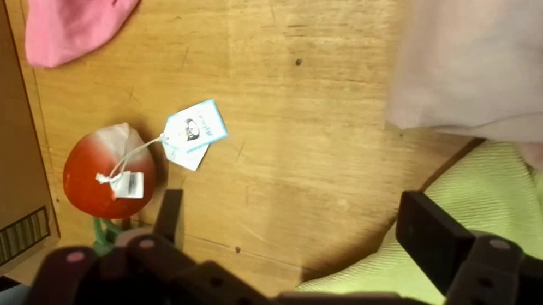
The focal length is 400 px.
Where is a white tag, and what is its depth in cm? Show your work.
Position in the image: (129, 185)
Edges: (110, 184), (143, 184)
Apparent size = 143 - 110 = 33 px
Actual size: about 2.6 cm
Distance from the camera = focal length * actual size / apparent size = 400 * 2.6 / 33 = 31.5 cm
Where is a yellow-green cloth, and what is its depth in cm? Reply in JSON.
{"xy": [502, 197], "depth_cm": 22.4}
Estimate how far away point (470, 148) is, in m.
0.24
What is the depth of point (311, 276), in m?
0.33
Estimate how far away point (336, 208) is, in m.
0.30
